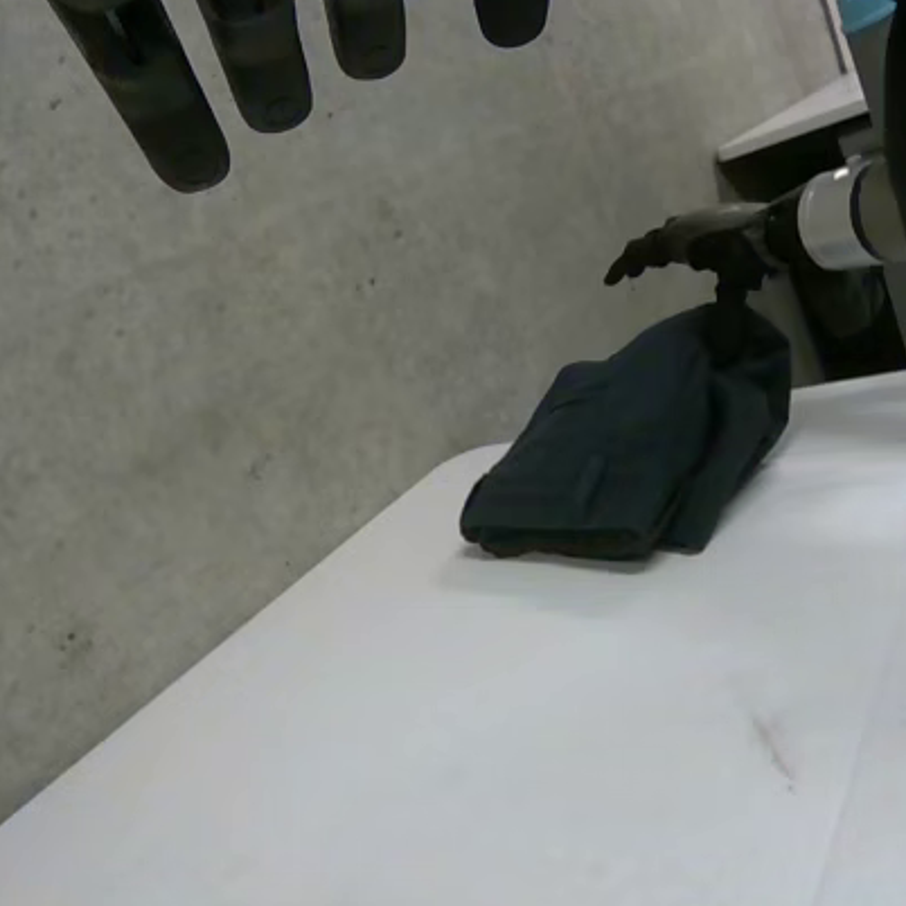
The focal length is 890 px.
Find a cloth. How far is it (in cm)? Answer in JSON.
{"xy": [643, 438], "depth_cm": 58.9}
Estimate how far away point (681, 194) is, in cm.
156.7
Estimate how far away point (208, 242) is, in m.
0.786
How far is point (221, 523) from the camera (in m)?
0.754
